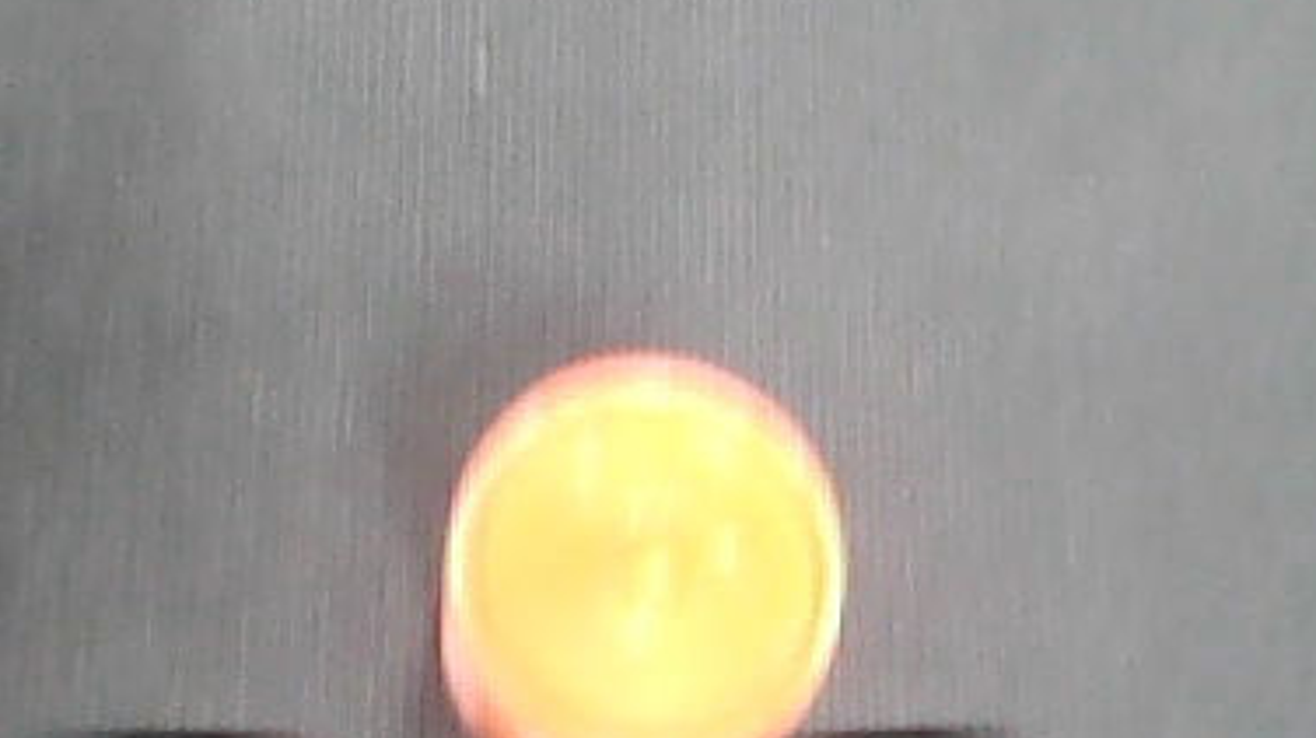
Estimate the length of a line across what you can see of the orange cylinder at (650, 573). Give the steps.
Actual size ≈ 4.5 cm
Endpoints: (442, 573), (845, 573)
Size in pixels = 845 − 442 = 403 px
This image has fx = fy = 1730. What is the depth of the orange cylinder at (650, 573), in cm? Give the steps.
Depth = focal length × actual size ÷ size in pixels = 1730 × 4.5 ÷ 403 = 19.3 cm
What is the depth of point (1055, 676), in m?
0.27
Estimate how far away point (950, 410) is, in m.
0.27
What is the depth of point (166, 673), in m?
0.26
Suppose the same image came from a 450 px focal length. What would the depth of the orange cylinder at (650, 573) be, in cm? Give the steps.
Depth = focal length × actual size ÷ size in pixels = 450 × 4.5 ÷ 403 = 5.0 cm
